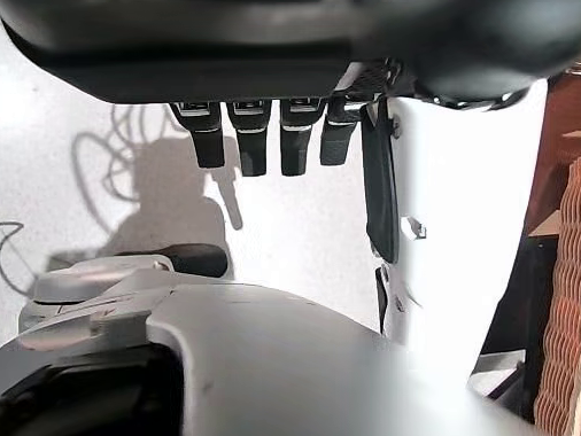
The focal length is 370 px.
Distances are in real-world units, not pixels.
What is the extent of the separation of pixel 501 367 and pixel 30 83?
0.713 meters

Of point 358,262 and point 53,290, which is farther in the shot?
point 358,262

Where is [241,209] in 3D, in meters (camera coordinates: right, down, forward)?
(-0.064, -0.011, 0.470)

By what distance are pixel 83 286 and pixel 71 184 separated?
14.0 centimetres

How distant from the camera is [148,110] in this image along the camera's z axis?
17.33 inches

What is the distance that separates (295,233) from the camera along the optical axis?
488 mm

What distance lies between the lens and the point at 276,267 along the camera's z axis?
483 mm

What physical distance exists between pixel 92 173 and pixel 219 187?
152 millimetres

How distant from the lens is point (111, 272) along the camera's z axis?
366mm

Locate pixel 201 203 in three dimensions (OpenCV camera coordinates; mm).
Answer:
(-113, -18, 458)

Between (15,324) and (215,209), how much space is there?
0.257 meters

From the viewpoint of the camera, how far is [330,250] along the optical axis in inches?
19.67

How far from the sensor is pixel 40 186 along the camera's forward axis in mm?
412

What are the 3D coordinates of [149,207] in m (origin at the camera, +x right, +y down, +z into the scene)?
(-0.173, -0.013, 0.443)

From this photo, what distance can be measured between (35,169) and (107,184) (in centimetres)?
8.1

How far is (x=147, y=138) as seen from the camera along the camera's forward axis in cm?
44.1

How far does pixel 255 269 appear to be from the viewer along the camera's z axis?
476 millimetres

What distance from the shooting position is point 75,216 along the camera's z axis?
42.2 centimetres

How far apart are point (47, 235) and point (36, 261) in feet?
0.102
